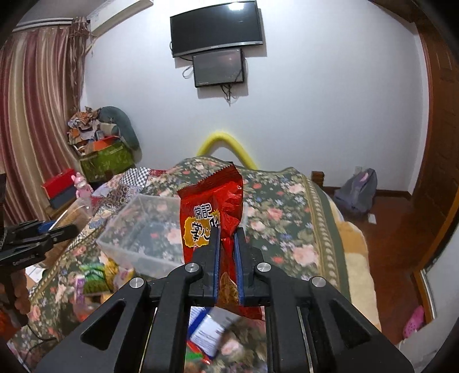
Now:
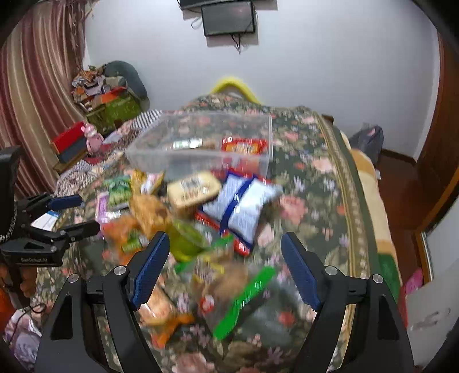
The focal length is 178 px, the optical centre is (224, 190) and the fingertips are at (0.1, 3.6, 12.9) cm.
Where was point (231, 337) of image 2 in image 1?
out of view
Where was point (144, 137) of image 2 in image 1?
[116, 225]
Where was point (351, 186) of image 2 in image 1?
[333, 278]
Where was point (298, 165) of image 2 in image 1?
[276, 258]
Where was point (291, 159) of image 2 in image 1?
[270, 250]
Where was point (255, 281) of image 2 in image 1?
out of view
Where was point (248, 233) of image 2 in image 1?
[209, 351]
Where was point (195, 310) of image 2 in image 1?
out of view
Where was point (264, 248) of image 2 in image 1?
[227, 357]
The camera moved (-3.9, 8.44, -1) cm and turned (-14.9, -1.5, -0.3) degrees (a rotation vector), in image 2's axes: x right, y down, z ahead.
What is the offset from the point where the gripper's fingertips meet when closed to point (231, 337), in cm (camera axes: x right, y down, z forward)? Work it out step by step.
Match in image 1: out of view, so can't triangulate
Depth by eye ≈ 12.2 cm
Right of the camera ≈ 0.6 cm
Down from the camera ≈ 13.5 cm
Offset = (right, down, depth) − fingertips = (0.6, 13.5, 12.2) − (0.1, 3.6, 12.9) = (0.5, 9.9, -0.7) cm
Is that point where the fingertips would close? no
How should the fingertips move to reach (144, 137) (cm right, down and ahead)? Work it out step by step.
Match in image 1: (116, 225)
Lens distortion: too large to triangulate
Depth by eye ≈ 28.8 cm
Right of the camera ≈ -14.5 cm
Down from the camera ≈ -9.5 cm
Offset = (right, down, depth) − fingertips = (-14.5, -9.5, 28.8) − (0.1, 3.6, 12.9) = (-14.6, -13.1, 15.9) cm
Is that point where the fingertips would close? no
